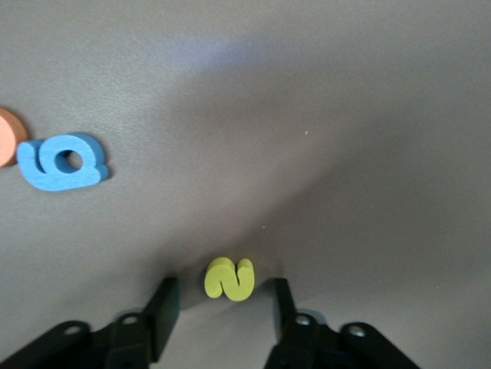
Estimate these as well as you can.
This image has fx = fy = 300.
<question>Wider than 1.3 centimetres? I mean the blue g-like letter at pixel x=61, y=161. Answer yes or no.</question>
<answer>Yes.</answer>
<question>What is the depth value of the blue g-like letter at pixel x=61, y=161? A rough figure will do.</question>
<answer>0.13 metres.</answer>
